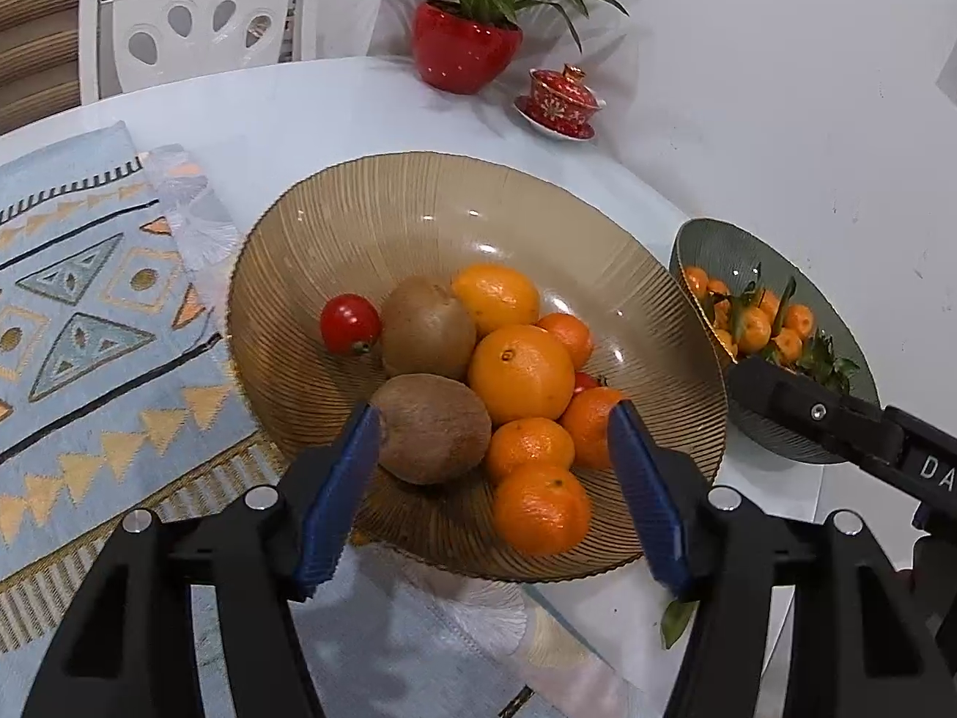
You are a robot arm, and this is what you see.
What is the true 3D distance from the big orange located at (522, 373) to the mandarin located at (542, 510) (meters)?
0.075
What's the cherry tomato located at (349, 324)'s width (meters)?
0.033
For this photo, is the white table located at (316, 113) or the mandarin located at (542, 510) closer to the camera?
mandarin
nearer the camera? the red lidded cup located at (560, 99) or the amber bowl located at (359, 208)
amber bowl
